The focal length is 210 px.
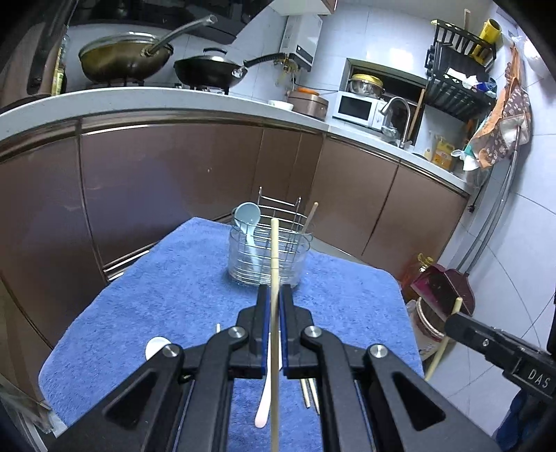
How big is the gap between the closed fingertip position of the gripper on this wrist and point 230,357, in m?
0.065

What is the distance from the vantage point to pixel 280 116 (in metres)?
0.685

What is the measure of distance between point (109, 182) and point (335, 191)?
3.712 ft

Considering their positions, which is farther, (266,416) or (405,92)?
(405,92)

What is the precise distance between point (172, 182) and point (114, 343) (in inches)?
14.91

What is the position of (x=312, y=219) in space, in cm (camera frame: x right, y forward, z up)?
(24.2, 135.5, 8.9)

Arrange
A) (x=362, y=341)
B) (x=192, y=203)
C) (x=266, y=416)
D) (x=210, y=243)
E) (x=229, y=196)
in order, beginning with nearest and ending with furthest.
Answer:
(x=266, y=416) < (x=362, y=341) < (x=210, y=243) < (x=192, y=203) < (x=229, y=196)

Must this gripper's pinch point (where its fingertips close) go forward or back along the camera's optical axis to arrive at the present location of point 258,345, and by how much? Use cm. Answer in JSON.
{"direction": "back", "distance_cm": 5.6}

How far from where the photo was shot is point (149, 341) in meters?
0.231

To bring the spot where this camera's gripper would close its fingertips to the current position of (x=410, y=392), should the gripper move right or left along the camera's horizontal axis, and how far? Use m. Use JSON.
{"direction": "right", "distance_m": 0.045}

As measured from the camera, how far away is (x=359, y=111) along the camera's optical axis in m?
1.365

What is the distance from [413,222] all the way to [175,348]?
1.234 meters

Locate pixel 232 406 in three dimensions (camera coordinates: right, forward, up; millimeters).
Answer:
(-54, 201, -220)

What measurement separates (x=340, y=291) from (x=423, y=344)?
589 mm

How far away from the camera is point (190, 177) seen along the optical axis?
507mm

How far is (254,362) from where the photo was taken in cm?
6.8

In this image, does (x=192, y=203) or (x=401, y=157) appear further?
(x=401, y=157)

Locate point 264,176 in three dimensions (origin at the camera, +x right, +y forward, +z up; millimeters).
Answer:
(-41, 806, 221)

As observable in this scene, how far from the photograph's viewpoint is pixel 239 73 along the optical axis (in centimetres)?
65.4

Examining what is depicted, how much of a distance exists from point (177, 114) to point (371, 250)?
1198 mm

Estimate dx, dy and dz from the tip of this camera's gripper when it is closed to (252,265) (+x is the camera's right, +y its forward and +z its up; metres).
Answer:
(-0.041, 0.248, -0.023)

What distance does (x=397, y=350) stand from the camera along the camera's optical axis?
0.310 metres

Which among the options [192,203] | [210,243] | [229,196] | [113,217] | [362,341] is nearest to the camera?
[362,341]

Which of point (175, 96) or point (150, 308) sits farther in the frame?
point (175, 96)

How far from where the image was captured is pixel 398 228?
1061mm

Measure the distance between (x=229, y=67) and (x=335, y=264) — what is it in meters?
0.773

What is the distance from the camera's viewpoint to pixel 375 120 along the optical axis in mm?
1308
